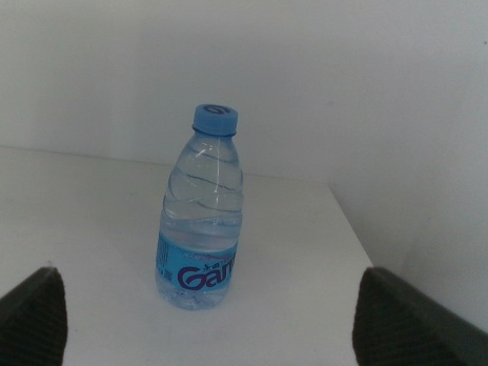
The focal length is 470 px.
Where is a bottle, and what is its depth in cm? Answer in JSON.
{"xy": [201, 217], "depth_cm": 35.3}
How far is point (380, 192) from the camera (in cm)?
66.0
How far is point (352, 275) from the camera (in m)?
0.473
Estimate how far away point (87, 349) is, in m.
0.341
